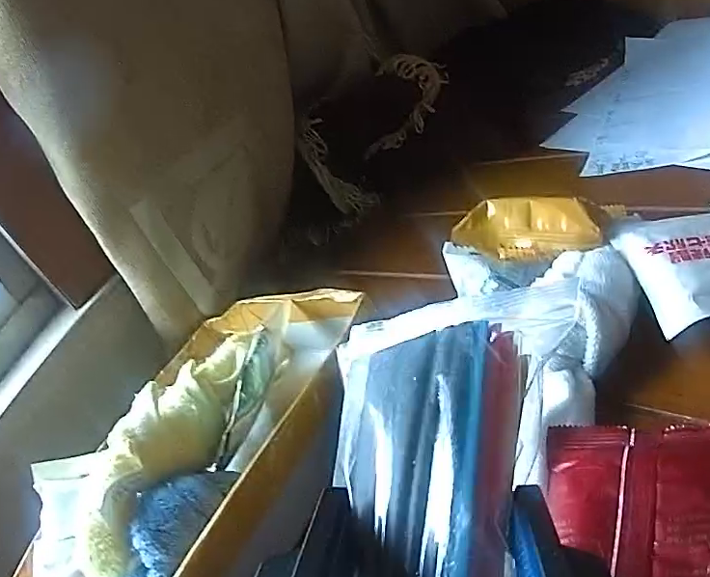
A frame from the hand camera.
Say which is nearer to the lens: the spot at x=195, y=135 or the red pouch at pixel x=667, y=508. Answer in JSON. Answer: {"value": "red pouch at pixel x=667, y=508"}
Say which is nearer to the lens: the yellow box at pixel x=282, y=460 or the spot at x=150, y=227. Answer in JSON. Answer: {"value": "yellow box at pixel x=282, y=460"}
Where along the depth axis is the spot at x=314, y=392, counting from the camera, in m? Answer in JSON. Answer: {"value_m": 0.270}
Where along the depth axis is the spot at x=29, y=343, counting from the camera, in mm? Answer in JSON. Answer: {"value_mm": 508}
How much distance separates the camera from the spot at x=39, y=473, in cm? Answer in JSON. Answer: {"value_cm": 31.4}
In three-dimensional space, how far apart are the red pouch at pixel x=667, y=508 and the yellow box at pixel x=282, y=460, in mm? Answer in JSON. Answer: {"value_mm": 163}
